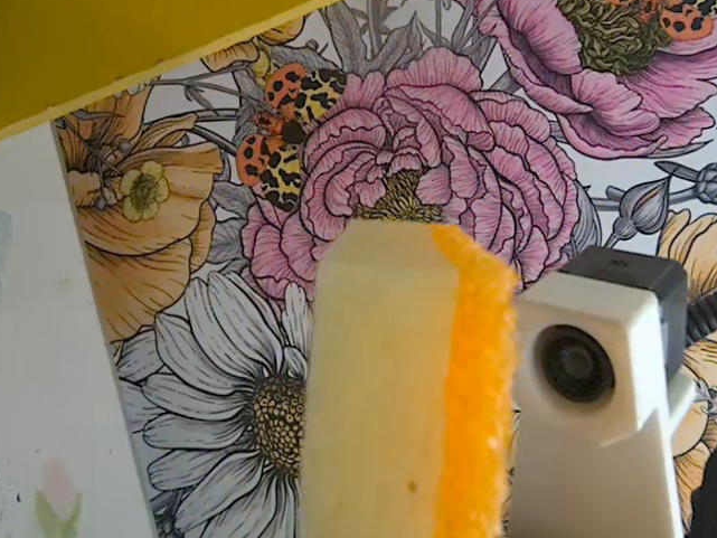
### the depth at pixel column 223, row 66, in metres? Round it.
0.85

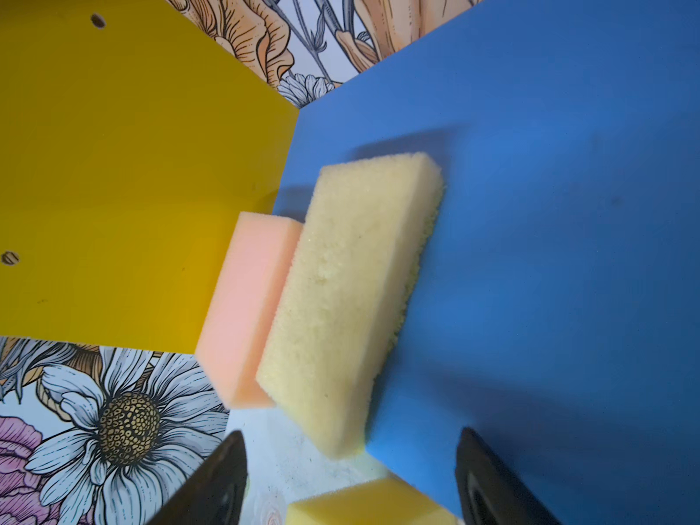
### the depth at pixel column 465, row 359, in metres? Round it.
0.10

